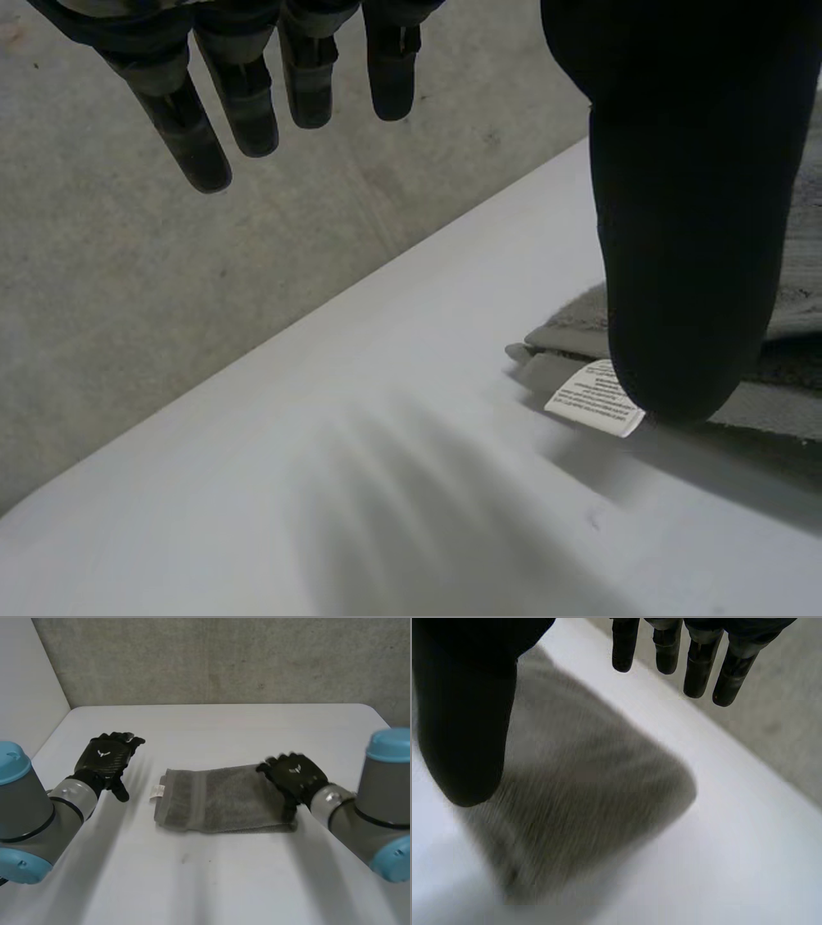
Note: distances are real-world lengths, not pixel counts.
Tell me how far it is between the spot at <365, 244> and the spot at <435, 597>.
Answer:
Just about 51.1 cm.
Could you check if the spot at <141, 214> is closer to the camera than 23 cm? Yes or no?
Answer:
no
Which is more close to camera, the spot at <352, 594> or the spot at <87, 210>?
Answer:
The closer one is the spot at <352, 594>.
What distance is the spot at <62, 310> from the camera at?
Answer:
That's 55.1 cm.
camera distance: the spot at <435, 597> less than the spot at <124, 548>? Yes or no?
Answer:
yes
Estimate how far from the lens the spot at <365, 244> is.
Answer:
I'd estimate 68.1 cm.
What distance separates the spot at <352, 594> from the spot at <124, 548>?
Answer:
It comes to 24.1 cm.
